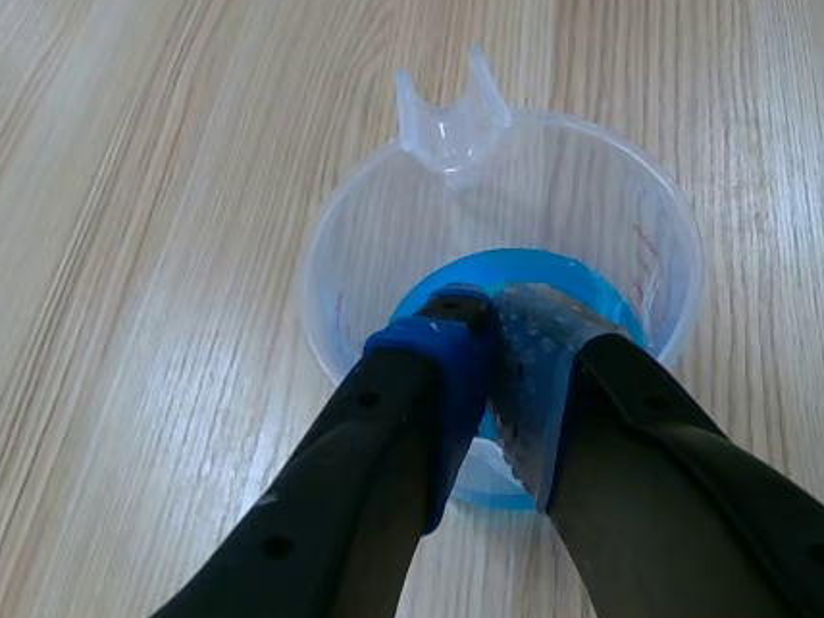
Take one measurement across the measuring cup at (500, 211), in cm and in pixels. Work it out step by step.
Real size ≈ 8.5 cm
Edge pixels: (320, 221), (683, 202)
Size in the image = √((683 - 320)² + (221 - 202)²) = 363 px
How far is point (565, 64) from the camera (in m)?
0.32
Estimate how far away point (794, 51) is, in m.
0.30
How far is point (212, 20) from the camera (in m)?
0.38
